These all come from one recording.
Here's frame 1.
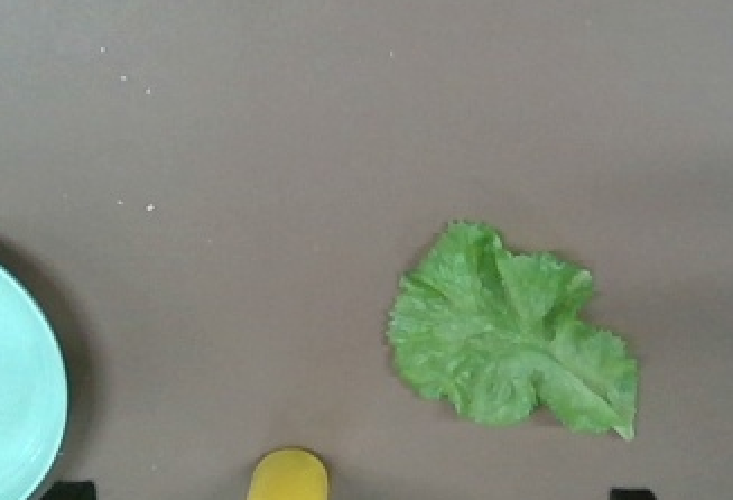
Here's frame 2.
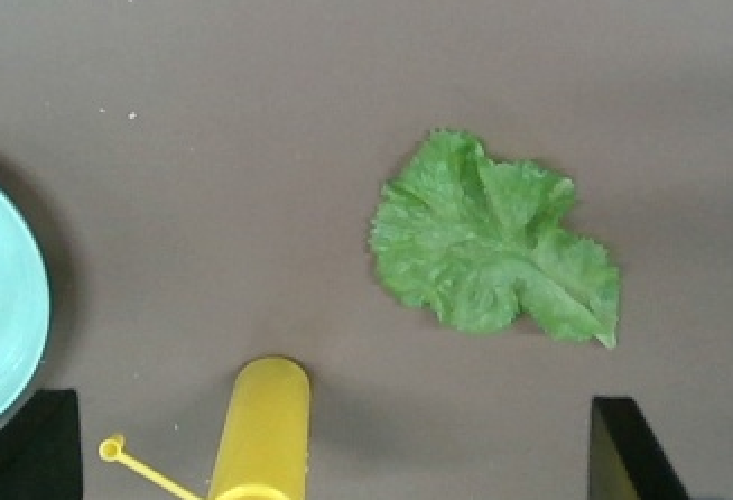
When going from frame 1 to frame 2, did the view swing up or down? down
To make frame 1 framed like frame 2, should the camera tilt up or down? down
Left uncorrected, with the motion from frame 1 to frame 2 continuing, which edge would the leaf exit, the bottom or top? top
